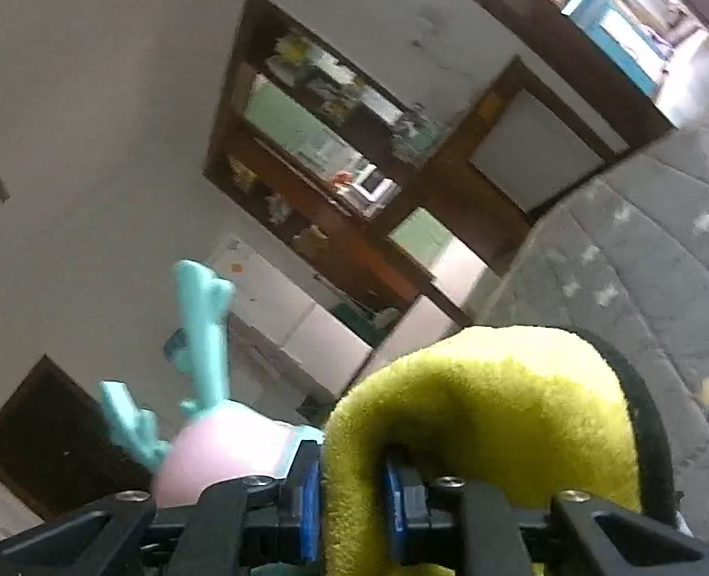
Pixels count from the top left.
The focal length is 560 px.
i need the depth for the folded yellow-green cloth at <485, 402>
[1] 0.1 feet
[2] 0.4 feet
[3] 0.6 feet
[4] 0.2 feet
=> [2] 0.4 feet
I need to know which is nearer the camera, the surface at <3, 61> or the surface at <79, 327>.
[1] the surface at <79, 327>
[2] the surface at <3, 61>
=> [2] the surface at <3, 61>
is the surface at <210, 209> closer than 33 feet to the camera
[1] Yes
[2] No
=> [1] Yes
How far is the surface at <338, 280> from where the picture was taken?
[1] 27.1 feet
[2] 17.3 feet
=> [2] 17.3 feet
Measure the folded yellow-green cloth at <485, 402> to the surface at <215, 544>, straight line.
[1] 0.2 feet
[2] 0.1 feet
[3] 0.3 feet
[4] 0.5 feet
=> [1] 0.2 feet
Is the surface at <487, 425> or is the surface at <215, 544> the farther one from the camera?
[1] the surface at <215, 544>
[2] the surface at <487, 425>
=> [2] the surface at <487, 425>
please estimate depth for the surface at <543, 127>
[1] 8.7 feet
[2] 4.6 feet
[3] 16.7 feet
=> [1] 8.7 feet
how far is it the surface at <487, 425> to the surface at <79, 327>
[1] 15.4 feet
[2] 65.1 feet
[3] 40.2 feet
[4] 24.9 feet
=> [1] 15.4 feet
